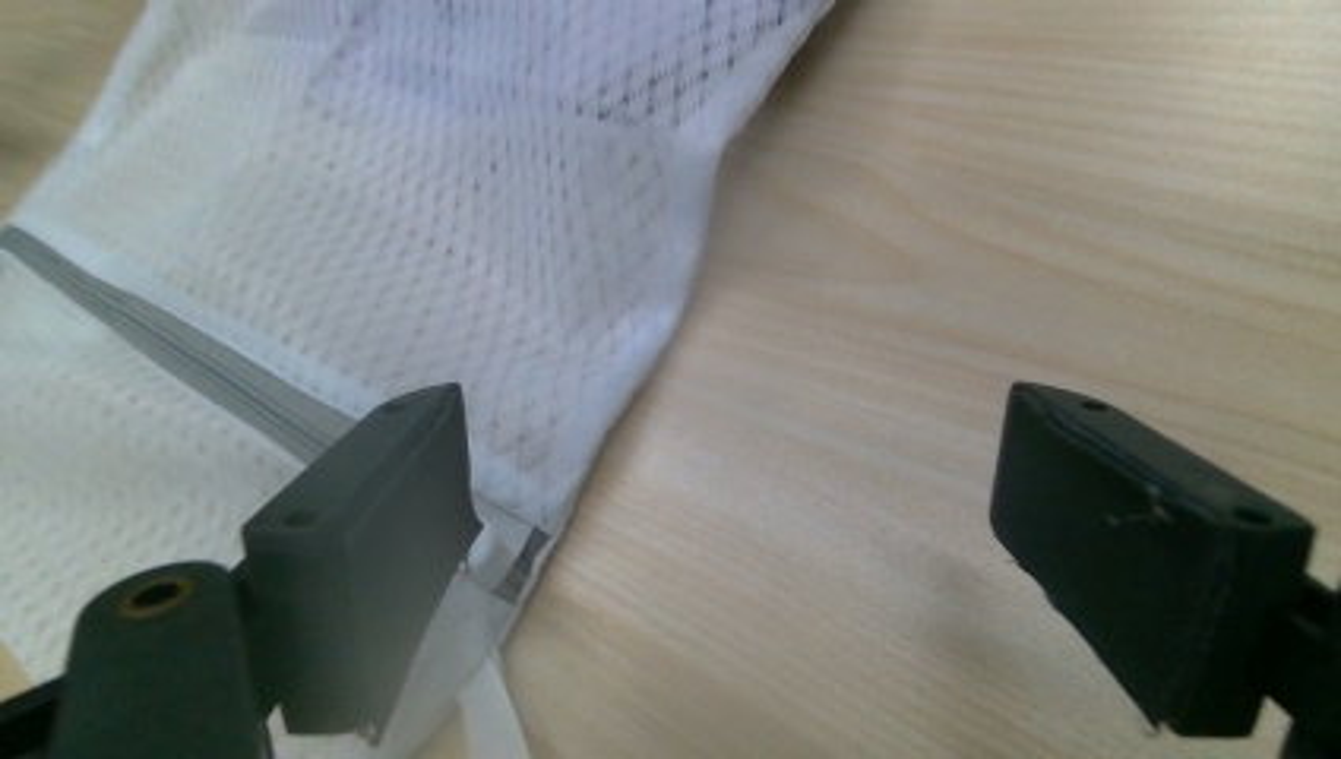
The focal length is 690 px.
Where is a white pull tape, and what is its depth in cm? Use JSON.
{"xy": [488, 703], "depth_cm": 14.7}
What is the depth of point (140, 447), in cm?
19.1
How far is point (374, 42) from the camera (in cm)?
23.0
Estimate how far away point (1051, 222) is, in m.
0.165
